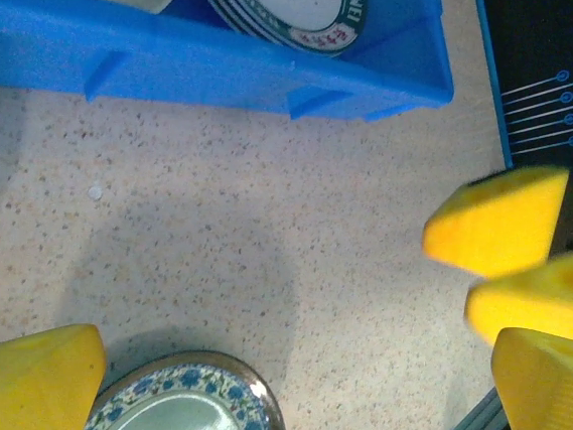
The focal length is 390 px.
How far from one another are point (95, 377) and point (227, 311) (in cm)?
17.1

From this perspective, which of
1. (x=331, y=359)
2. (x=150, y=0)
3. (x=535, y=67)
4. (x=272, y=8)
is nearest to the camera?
(x=150, y=0)

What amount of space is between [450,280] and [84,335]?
1.494ft

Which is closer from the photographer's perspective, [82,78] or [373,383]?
[82,78]

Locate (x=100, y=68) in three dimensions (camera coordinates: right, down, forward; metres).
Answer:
(-0.084, -0.066, 0.176)

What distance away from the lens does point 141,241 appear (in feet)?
0.751

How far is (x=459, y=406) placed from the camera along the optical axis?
17.65 inches

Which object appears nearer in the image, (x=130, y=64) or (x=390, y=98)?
(x=130, y=64)

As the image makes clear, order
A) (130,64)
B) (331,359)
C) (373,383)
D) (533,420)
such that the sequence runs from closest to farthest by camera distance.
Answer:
(533,420), (130,64), (331,359), (373,383)

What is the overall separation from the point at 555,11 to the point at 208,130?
2.219 ft

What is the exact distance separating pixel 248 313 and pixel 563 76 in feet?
2.196

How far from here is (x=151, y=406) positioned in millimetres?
217

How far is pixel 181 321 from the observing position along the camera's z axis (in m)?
0.239

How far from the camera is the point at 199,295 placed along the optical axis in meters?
0.250

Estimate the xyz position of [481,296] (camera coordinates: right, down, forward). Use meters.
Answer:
(0.060, 0.025, 0.119)

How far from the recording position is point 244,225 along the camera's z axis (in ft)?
0.913

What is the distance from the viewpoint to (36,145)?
198 mm

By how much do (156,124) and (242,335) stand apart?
0.149 metres

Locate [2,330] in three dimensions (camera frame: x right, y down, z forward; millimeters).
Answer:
(-131, 53, 182)

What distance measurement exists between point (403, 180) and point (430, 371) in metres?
0.205

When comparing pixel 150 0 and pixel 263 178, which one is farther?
pixel 263 178

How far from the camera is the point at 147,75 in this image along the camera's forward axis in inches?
7.52

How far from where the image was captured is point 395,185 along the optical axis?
1.360 feet
